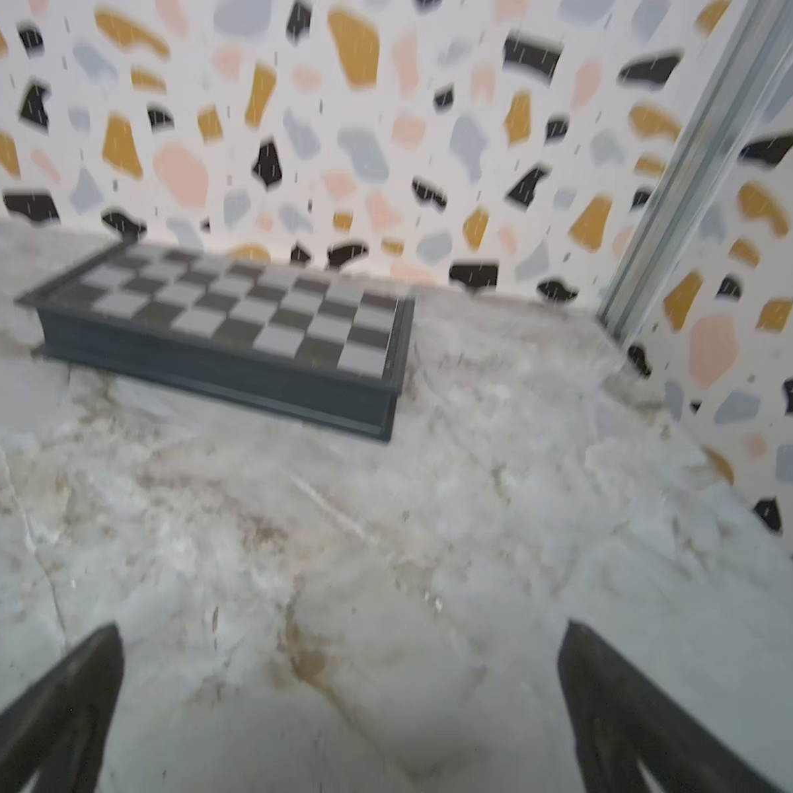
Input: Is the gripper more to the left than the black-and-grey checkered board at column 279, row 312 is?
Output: no
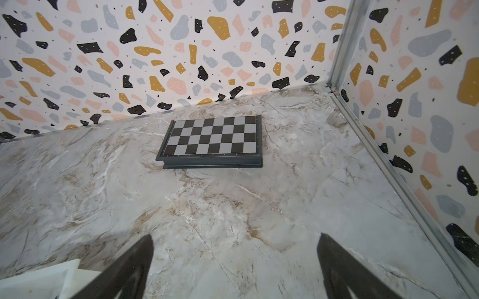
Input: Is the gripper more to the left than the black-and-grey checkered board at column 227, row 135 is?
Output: no
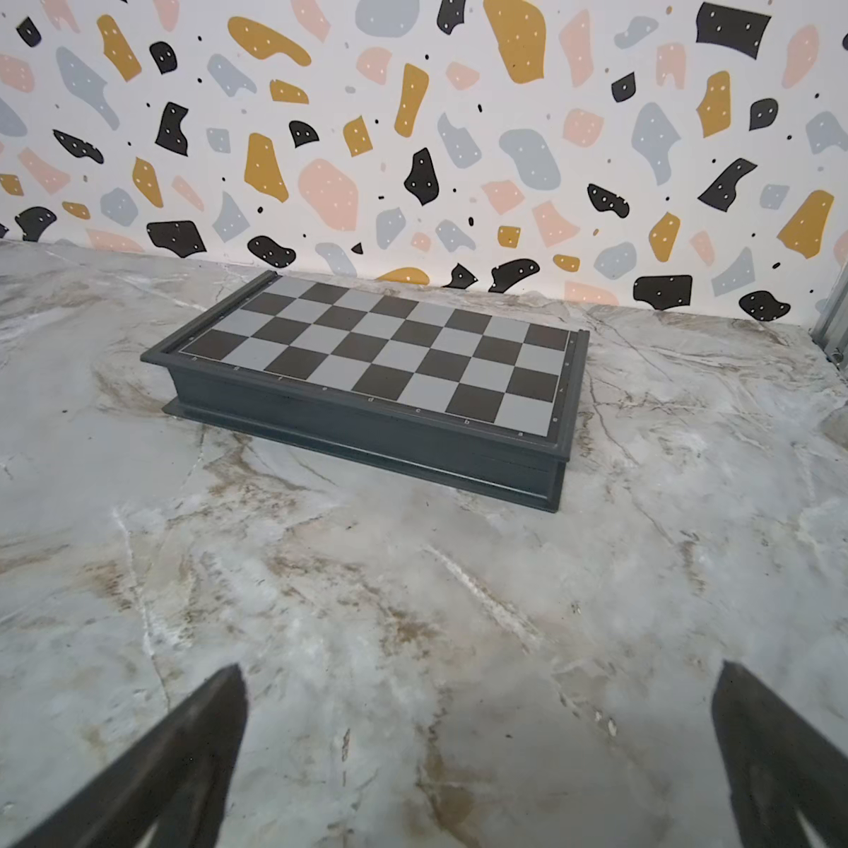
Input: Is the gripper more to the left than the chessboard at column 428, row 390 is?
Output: no
